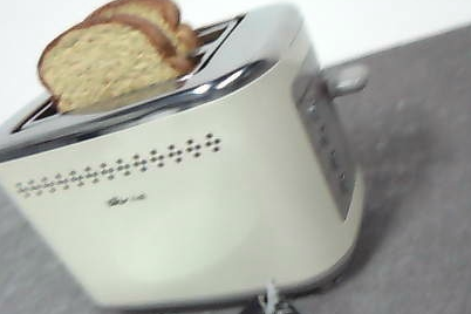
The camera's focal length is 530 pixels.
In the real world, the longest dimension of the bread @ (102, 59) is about 9 centimeters.
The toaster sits 34 centimeters from the camera.
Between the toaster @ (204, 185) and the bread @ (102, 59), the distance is 11 centimeters.
